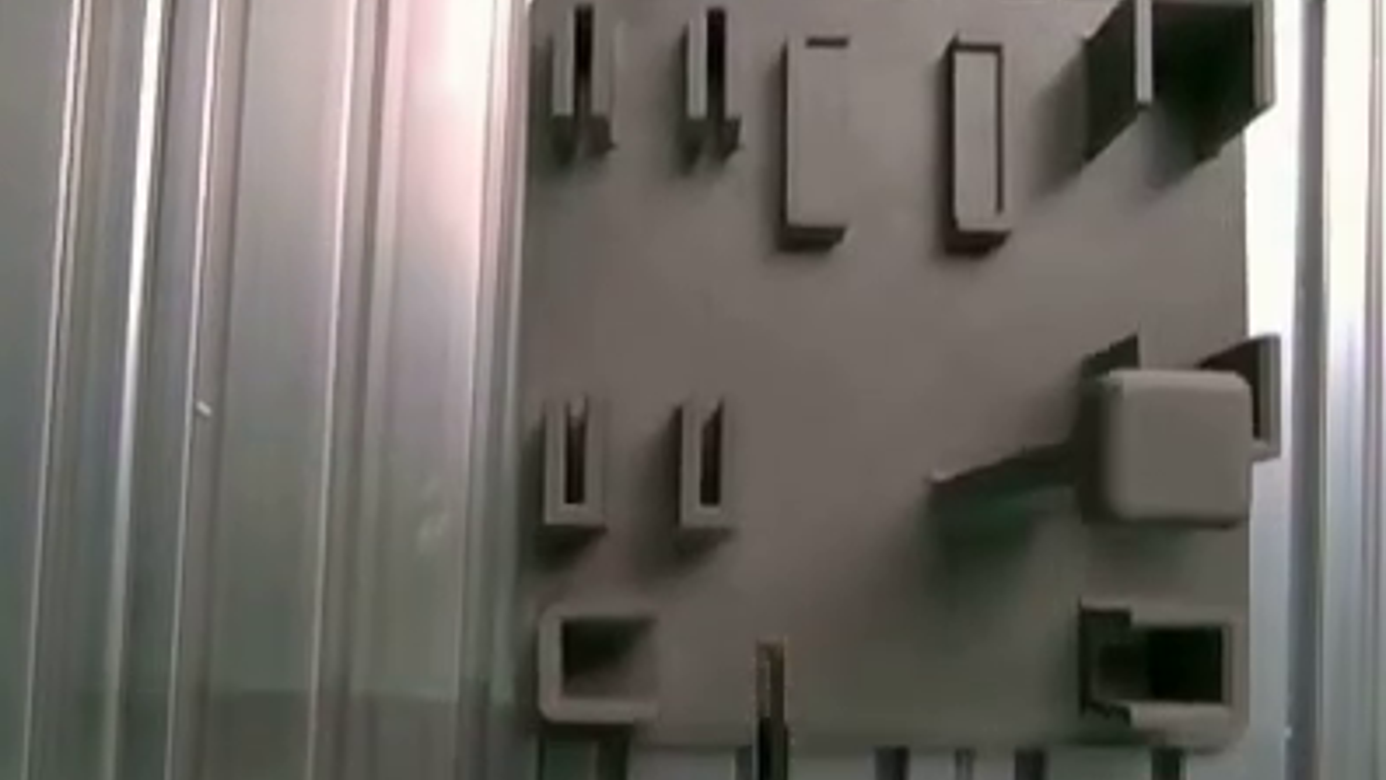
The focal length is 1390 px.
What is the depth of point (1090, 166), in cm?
39.8
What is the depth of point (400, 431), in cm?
39.3
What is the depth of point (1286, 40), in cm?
41.0
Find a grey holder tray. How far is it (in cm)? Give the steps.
Location: (894, 383)
Edges: (523, 365), (1275, 365)
Span in pixels = 1275 - 523 = 752 px
Physical span ~ 20.1 cm
Depth = focal length * physical span / span in pixels = 1390 * 20.1 / 752 = 37.2 cm
